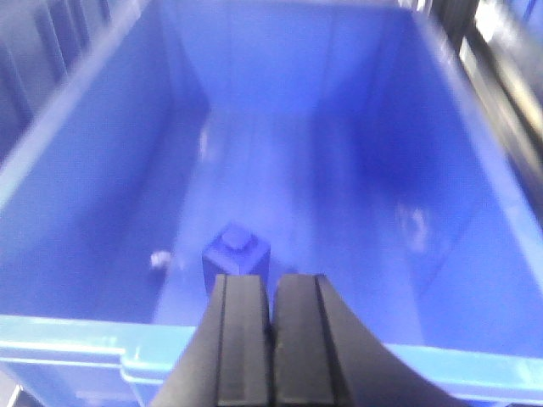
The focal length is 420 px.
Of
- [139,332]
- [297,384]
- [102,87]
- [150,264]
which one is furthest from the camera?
[150,264]

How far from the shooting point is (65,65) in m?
0.582

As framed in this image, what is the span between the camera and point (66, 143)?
0.335 metres

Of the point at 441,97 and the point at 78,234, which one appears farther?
the point at 441,97

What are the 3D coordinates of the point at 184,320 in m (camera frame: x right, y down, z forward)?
(-0.079, 0.121, 0.386)

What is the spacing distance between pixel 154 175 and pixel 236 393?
1.568ft

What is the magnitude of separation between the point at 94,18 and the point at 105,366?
1.961 ft

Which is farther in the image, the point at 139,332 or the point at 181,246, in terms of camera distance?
the point at 181,246

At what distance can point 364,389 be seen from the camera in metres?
0.068

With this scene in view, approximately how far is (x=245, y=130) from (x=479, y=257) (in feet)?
1.219

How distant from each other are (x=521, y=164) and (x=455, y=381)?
1.560 ft

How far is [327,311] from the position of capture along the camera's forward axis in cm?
9.1

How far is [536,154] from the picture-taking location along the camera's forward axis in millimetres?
580

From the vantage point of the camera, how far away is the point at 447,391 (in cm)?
20.2

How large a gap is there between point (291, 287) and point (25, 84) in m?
0.505

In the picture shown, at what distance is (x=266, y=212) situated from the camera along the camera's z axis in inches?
19.37

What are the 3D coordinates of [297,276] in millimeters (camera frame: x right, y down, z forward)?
(7, 23, 109)

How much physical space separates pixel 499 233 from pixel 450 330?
0.106 metres

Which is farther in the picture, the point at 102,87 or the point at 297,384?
the point at 102,87

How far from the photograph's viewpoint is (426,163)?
0.425 m

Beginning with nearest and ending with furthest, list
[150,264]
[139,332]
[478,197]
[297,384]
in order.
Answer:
[297,384]
[139,332]
[478,197]
[150,264]

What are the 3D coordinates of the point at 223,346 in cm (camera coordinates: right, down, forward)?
(-0.9, 3.1, 8.2)

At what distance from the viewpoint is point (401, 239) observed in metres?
0.471
